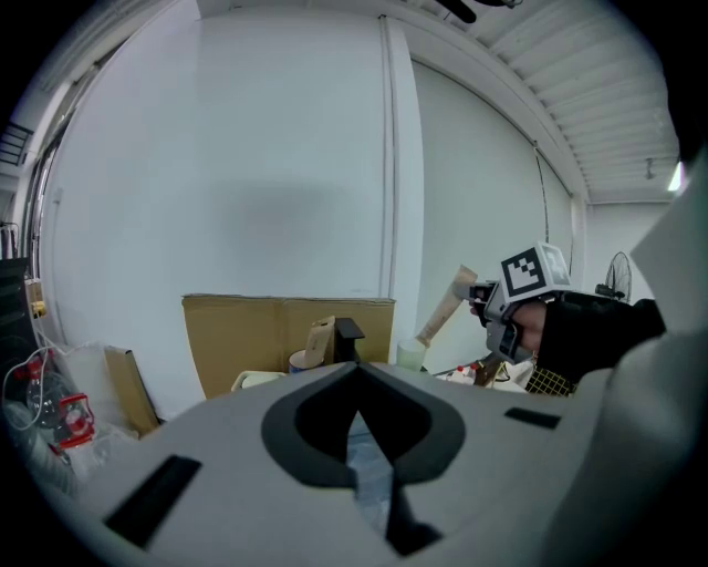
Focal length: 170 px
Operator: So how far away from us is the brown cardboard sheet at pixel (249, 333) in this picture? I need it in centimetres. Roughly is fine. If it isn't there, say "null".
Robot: 40cm
